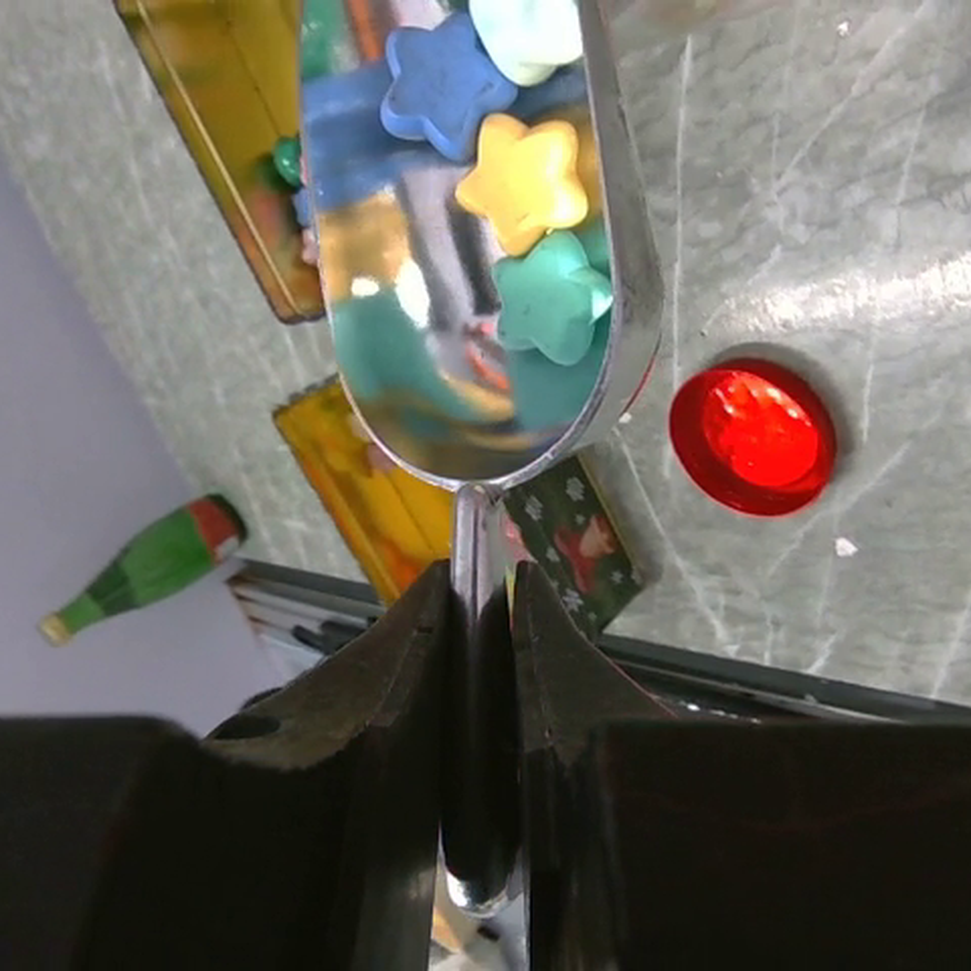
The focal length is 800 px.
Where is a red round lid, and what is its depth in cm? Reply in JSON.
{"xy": [751, 433], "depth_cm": 31.1}
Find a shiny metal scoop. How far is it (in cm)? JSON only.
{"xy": [472, 415], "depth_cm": 13.5}
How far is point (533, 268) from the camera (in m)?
0.130
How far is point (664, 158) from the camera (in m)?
0.278
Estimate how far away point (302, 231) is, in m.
0.408
